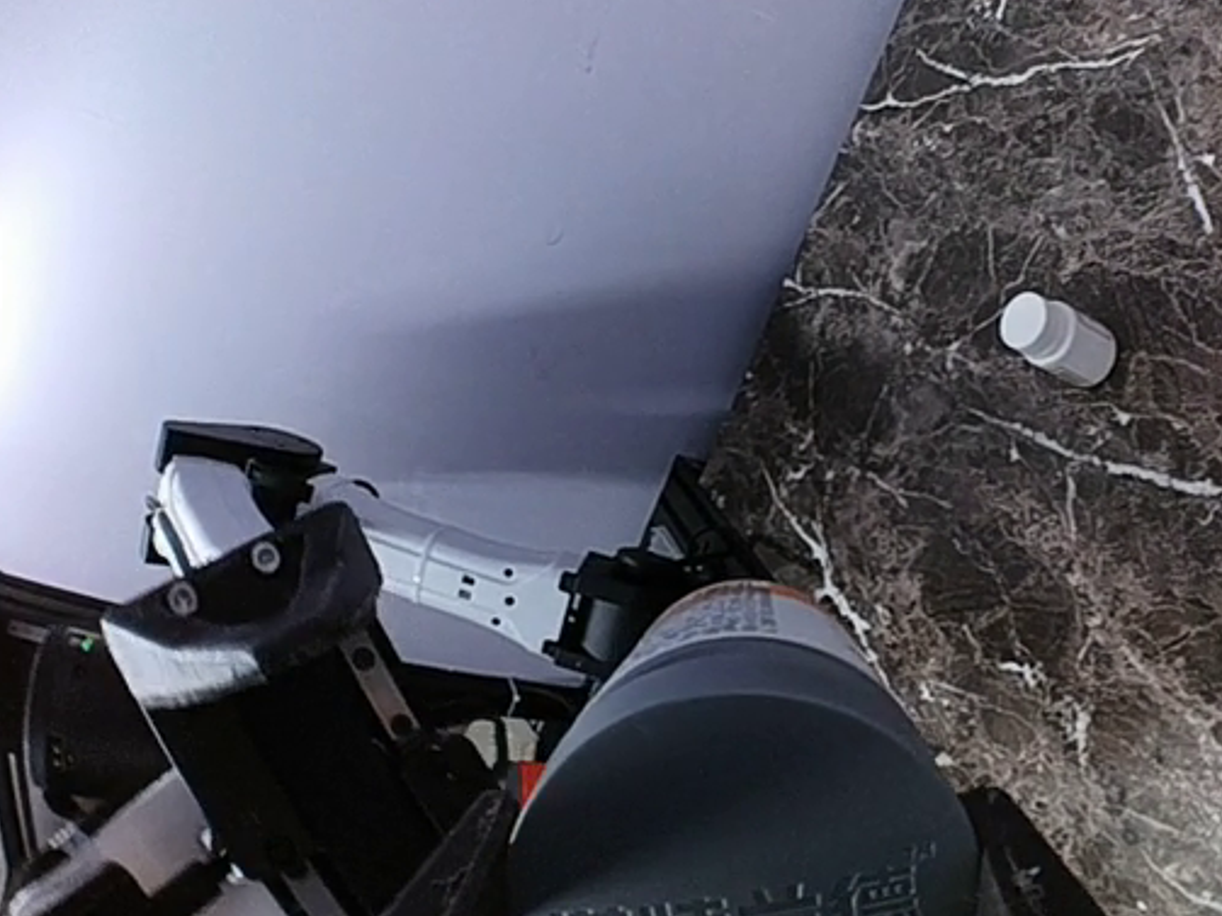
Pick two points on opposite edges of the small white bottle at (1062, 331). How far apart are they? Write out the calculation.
Real size ~ 3.2 cm
Edges: (1041, 367), (1075, 310)
Size in the image = sqrt((1075 - 1041)**2 + (367 - 310)**2) = 66 px
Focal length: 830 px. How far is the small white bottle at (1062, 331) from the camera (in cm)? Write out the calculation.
Depth = focal length * real size / size in the image = 830 * 3.2 / 66 = 40.2 cm
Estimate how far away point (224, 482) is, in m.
0.435
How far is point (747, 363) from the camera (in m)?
0.772
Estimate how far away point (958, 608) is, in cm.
44.2
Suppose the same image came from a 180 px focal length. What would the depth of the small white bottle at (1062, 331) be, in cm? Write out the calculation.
Depth = focal length * real size / size in the image = 180 * 3.2 / 66 = 8.7 cm
